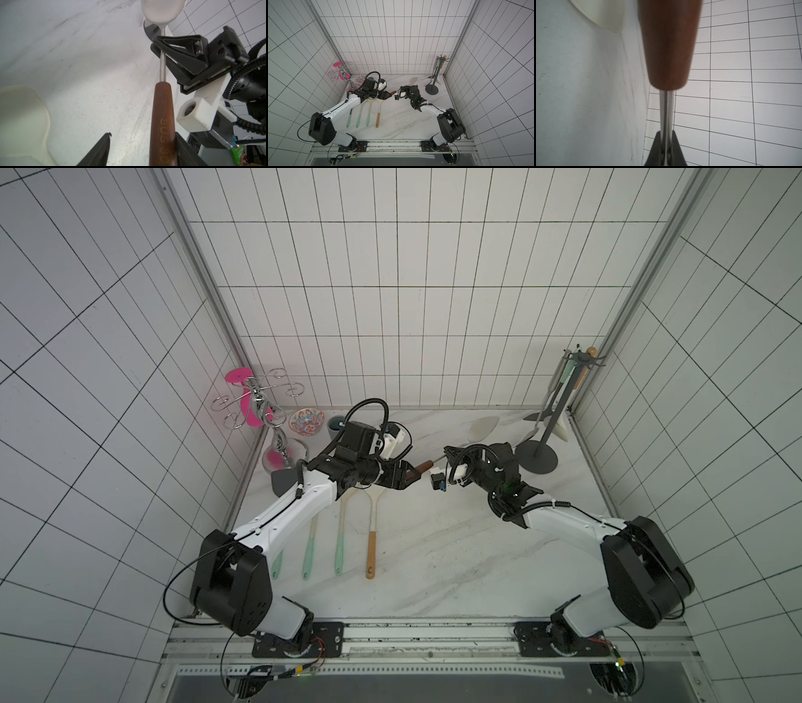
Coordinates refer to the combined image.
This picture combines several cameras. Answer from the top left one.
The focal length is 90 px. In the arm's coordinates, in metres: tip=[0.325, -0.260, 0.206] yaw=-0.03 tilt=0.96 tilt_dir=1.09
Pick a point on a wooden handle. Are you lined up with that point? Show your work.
Wooden handle: pixel (162, 115)
Going straight down, the gripper lands at: (137, 136)
Error right in the image ~ 0.011 m
Error up in the image ~ 0.018 m
Image right, in the arm's axes = (cos(yaw), sin(yaw)) = (cos(-0.03), sin(-0.03)) = (1.000, -0.030)
Image up, in the arm's axes = (-sin(yaw), cos(yaw)) = (0.030, 1.000)
Move = error right * image right + error up * image up = 0.011 * (1.000, -0.030) + 0.018 * (0.030, 1.000) = (0.012, 0.018) m
New position = tip + move = (0.325, -0.260) + (0.012, 0.018) = (0.337, -0.242) m
Distance to move = sqrt(0.012**2 + 0.018**2) = 0.022 m
Lined up (within 0.02 m)? 0.022 >= 0.02, so no
